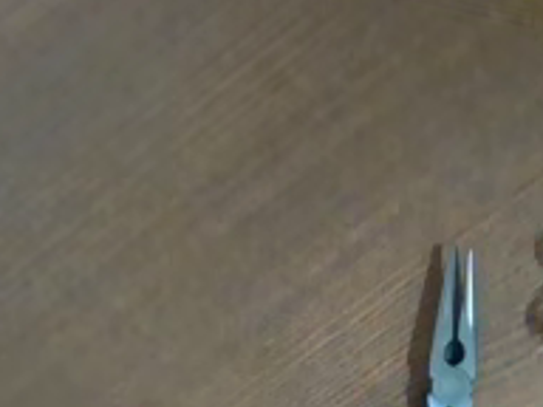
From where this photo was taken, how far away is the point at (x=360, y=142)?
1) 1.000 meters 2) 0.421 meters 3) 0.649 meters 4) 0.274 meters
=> 2
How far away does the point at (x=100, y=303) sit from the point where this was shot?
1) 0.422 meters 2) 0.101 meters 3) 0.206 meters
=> 1
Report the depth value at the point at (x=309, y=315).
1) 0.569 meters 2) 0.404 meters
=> 2
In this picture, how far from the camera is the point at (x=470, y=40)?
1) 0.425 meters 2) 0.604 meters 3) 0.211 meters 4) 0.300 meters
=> 1
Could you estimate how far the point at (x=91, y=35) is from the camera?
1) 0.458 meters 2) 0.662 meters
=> 1
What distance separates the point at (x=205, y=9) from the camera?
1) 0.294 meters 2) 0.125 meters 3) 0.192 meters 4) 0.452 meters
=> 4
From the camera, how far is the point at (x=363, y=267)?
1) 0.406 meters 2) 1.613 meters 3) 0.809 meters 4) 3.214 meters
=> 1
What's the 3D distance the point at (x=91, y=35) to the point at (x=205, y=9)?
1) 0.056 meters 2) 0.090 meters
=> 1
